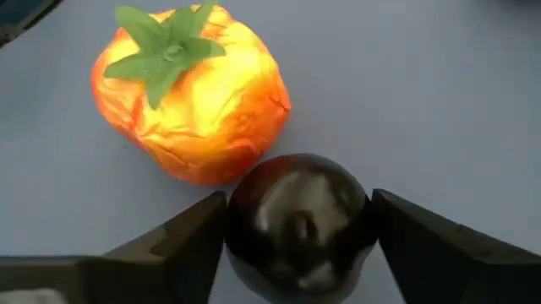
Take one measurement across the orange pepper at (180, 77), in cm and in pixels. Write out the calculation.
Real size ≈ 7.8 cm
Opposite edges: (120, 28), (268, 149)
Size in the image = √((268 - 120)² + (149 - 28)²) = 191 px
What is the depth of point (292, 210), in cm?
8.5
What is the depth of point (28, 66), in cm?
16.3
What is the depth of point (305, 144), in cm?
14.9
